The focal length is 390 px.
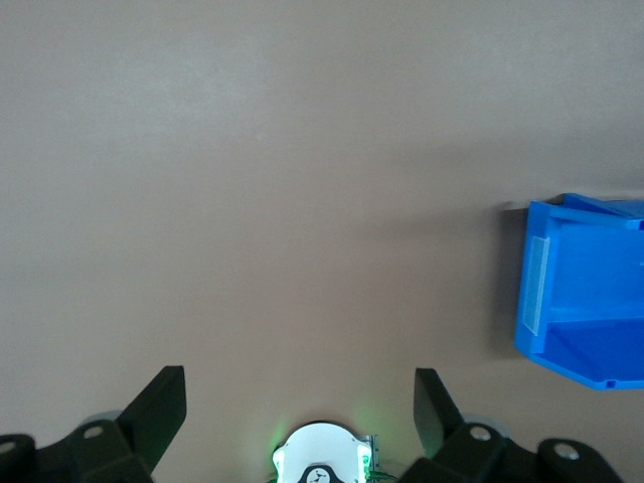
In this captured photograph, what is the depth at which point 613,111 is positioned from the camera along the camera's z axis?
21.54 inches

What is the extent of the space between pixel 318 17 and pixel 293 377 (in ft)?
1.83

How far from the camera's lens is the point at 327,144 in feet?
1.86

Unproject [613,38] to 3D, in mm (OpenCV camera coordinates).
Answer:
(388, -278, 521)

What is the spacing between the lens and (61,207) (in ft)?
1.93

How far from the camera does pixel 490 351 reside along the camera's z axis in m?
0.66

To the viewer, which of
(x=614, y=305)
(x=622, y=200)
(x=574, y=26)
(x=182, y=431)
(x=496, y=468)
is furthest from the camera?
(x=182, y=431)

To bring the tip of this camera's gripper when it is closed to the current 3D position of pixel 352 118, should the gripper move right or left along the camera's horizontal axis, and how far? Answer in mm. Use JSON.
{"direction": "right", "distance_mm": 50}

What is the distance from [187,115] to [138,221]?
0.18 metres

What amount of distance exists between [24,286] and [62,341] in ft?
0.36

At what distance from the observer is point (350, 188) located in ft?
1.91

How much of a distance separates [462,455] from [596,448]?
835mm

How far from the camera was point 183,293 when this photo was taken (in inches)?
24.73

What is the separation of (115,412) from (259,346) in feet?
0.99

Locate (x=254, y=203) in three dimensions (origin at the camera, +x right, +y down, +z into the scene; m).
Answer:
(-0.107, -0.063, 0.589)

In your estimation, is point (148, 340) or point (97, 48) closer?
point (97, 48)

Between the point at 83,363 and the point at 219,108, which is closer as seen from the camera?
the point at 219,108

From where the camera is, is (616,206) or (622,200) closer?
(616,206)

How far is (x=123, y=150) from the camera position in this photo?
56.3cm

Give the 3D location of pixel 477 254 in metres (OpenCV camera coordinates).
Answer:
(0.239, 0.013, 0.610)

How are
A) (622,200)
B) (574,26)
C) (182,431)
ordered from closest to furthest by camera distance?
(574,26) < (622,200) < (182,431)

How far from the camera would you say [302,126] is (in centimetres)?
55.7

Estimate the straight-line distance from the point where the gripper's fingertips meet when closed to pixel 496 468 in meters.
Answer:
0.09

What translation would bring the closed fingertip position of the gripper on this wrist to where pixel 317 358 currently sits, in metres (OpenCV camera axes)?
(-0.003, 0.130, 0.498)

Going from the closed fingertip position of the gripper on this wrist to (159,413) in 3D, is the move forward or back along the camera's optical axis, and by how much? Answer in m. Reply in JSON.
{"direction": "back", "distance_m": 0.035}

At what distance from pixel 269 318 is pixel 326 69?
389 mm

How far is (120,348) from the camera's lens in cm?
65.8
